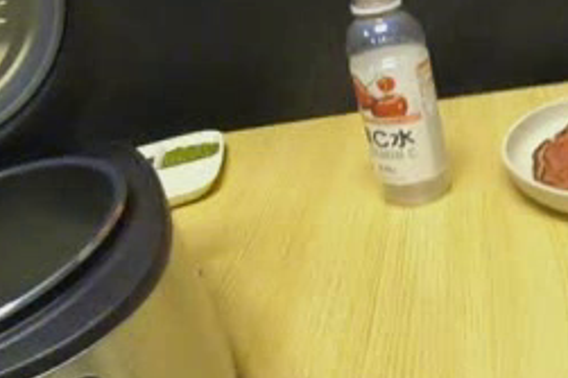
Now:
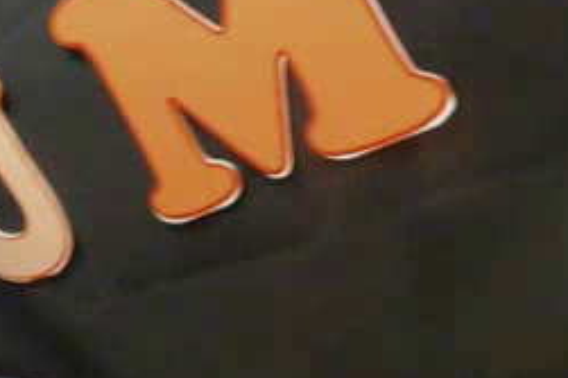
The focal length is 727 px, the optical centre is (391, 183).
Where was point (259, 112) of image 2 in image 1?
out of view
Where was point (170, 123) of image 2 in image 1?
out of view
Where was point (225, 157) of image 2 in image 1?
out of view
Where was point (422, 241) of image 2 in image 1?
out of view
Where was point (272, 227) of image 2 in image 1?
out of view
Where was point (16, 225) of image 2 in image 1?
out of view
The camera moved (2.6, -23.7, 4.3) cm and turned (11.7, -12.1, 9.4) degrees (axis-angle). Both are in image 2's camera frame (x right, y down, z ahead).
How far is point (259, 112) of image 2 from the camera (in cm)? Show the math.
Same point in image 1: out of view, so can't triangulate
Depth ≈ 70.4 cm
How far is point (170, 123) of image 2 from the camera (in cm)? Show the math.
Same point in image 1: out of view, so can't triangulate
Depth ≈ 72.3 cm
